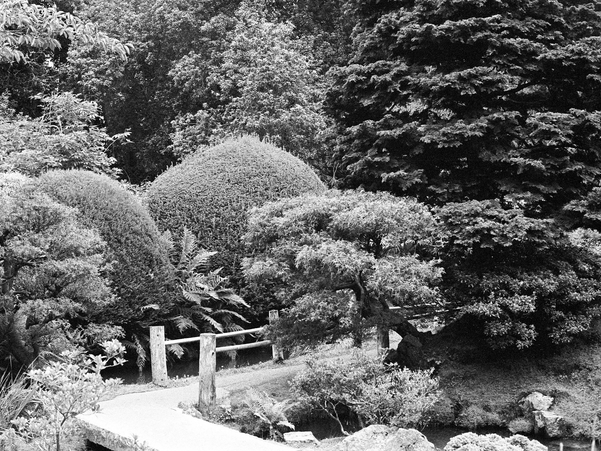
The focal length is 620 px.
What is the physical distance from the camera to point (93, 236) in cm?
909

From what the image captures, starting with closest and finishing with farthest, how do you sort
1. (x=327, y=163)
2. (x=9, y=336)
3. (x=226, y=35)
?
(x=9, y=336) → (x=327, y=163) → (x=226, y=35)

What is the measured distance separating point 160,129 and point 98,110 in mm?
2630

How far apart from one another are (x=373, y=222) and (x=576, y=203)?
3.04 m

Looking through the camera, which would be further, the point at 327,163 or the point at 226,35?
the point at 226,35

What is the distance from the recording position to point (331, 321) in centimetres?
907

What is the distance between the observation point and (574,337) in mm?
9568

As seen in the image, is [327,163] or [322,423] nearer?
[322,423]

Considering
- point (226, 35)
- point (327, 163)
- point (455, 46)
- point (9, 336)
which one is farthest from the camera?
point (226, 35)

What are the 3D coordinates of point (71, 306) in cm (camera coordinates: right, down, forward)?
(-315, 111, 848)

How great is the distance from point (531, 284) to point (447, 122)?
2.84 m

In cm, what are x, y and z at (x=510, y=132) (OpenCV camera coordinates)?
(329, -145, 975)

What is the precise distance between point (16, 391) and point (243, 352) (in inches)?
248

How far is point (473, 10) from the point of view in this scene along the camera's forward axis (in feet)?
33.9

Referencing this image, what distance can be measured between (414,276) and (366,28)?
17.1 ft

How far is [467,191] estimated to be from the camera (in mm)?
9998

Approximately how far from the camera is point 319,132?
14076 mm

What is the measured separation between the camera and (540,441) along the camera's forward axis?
856 cm

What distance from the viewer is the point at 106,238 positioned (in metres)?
11.0

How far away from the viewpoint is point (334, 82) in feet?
36.9

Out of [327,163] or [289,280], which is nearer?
[289,280]

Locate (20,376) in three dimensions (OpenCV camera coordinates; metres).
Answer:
(-3.94, 2.13, 8.67)

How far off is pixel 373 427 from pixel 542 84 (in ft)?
20.5
